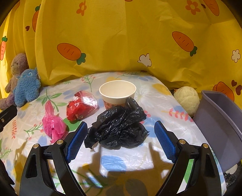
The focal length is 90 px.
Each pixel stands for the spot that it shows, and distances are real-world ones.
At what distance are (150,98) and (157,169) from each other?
7.72 inches

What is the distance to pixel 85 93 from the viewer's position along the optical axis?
0.837ft

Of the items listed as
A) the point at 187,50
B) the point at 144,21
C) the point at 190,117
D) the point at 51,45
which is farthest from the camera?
the point at 187,50

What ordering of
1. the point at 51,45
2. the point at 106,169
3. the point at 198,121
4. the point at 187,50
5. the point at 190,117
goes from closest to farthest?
the point at 106,169
the point at 198,121
the point at 190,117
the point at 51,45
the point at 187,50

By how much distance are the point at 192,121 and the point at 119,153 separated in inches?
7.73

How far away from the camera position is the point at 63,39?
1.024ft

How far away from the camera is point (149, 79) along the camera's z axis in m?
0.350

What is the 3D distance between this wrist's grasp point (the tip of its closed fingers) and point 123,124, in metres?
0.012

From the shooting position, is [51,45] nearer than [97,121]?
No

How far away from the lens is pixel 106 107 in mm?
187

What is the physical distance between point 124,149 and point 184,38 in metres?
0.505

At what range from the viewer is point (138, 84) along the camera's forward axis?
31.6 centimetres

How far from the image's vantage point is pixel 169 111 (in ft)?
0.733

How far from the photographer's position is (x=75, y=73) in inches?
16.57

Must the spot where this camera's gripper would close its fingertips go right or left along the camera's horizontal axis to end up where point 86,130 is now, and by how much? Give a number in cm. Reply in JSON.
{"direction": "left", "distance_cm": 4.3}

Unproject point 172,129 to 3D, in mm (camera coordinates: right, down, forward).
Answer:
(115, 69, 177)

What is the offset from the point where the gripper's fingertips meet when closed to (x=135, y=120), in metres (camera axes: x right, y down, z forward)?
(0.021, -0.003, 0.010)

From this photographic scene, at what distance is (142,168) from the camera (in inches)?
4.76

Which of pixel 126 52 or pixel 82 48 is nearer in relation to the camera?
pixel 126 52

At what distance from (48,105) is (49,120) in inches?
2.25

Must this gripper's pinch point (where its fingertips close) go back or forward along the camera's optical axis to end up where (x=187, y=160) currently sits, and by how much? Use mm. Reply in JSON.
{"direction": "back", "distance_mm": 84}

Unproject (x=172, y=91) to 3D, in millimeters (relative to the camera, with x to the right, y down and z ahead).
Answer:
(273, -37, 440)

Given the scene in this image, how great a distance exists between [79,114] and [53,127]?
73mm

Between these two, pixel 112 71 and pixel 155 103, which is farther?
pixel 112 71

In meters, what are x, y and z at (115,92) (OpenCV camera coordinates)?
(-0.011, -0.013, 0.198)

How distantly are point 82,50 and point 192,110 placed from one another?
0.542m

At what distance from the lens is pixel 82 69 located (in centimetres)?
41.7
